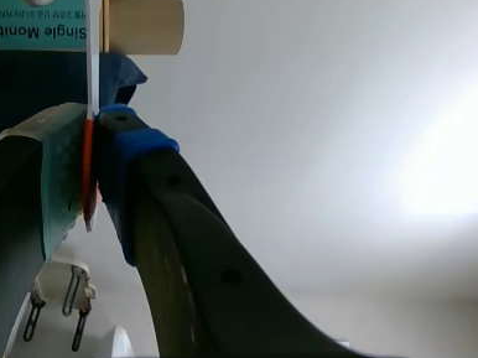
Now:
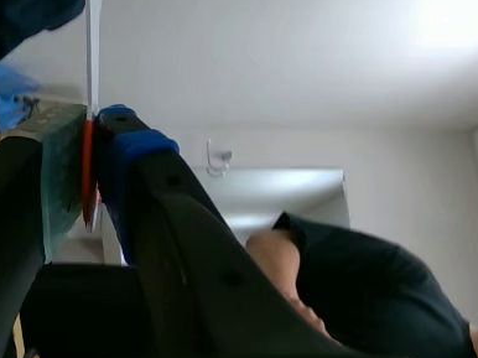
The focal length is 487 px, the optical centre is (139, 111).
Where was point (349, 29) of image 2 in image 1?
[340, 192]
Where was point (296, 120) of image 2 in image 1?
[294, 284]
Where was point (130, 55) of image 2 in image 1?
hidden
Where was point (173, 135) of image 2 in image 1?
hidden
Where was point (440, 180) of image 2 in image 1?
[454, 355]
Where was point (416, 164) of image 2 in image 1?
[425, 335]
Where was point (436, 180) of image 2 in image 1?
[450, 355]
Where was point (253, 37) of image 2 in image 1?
[246, 198]
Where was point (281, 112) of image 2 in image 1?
[278, 274]
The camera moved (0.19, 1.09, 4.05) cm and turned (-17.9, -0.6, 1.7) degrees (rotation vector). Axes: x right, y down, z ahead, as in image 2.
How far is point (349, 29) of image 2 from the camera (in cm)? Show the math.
In image 1: (340, 192)
Lens distortion: small
Corrected for the turn = (340, 192) rotated by (17.9, 0.6, -1.7) degrees = (346, 32)
Shift in x = 346 - 349 = -3 px, too small to triangulate
Depth by eye: about 160.9 cm
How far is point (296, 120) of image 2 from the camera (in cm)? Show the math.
In image 1: (294, 284)
Lens distortion: small
Corrected for the turn = (294, 284) rotated by (17.9, 0.6, -1.7) degrees = (293, 121)
Shift in x = 293 - 296 = -3 px, too small to triangulate
Depth by eye: about 239.1 cm
